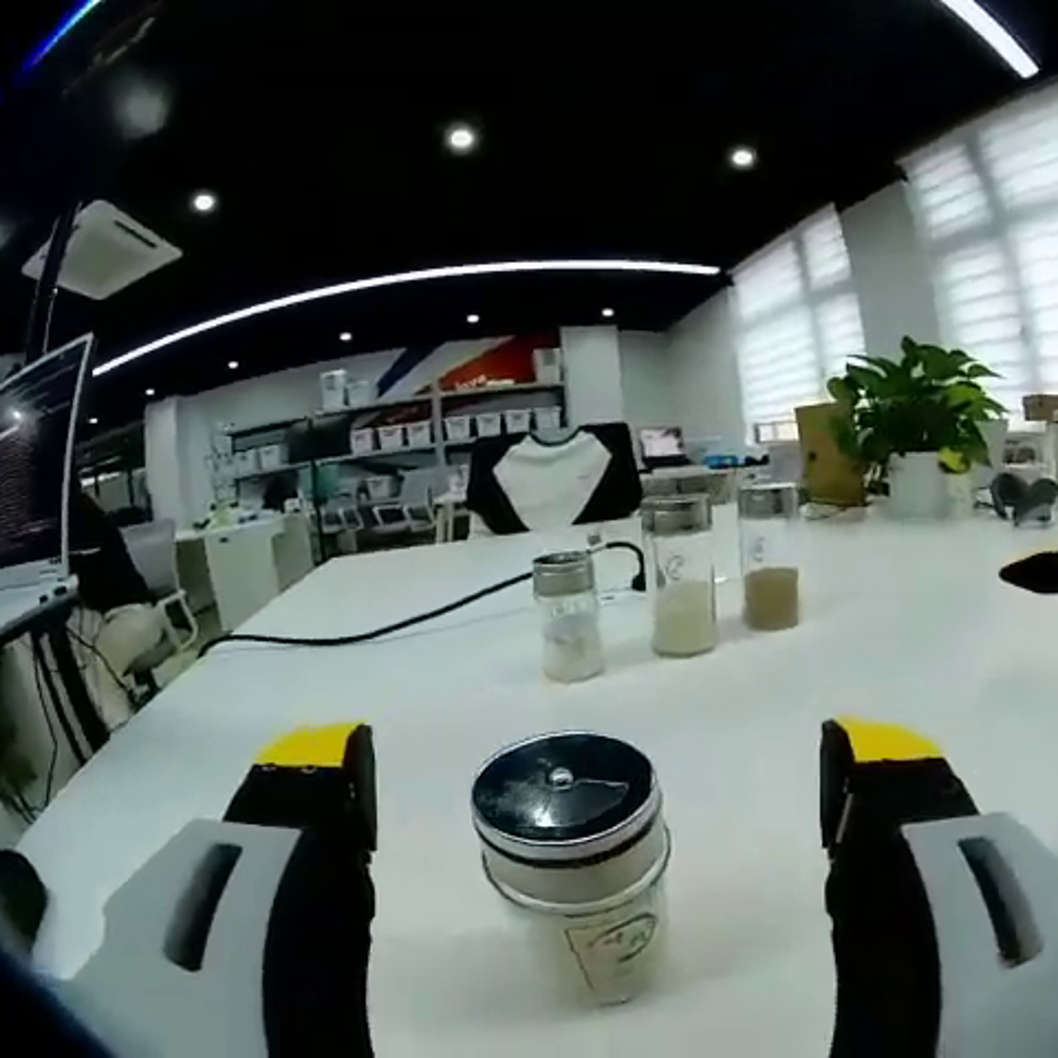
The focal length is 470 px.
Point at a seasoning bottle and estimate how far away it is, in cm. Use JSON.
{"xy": [677, 519], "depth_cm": 33.3}
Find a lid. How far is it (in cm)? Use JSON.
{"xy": [569, 794], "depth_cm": 8.8}
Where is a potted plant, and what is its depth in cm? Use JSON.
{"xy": [918, 406], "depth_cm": 71.1}
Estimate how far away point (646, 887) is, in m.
0.09
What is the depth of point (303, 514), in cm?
348.8
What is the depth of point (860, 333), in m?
2.55
